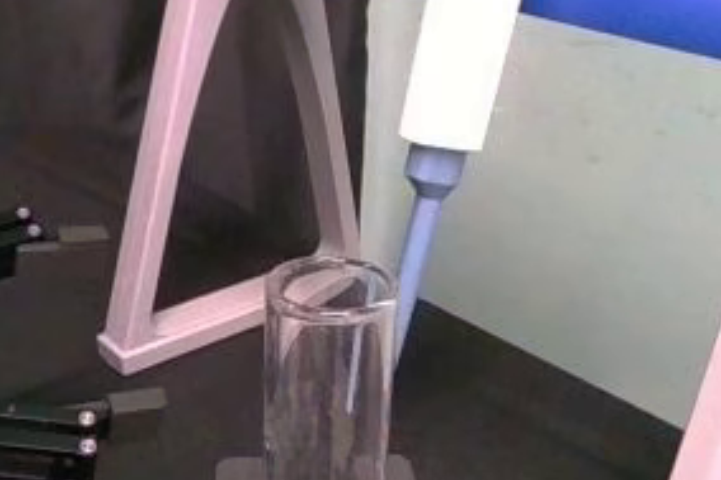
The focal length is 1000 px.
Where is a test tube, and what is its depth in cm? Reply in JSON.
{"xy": [331, 308], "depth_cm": 13.2}
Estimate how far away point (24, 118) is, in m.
0.792
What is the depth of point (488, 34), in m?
0.316
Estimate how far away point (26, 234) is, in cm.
36.6
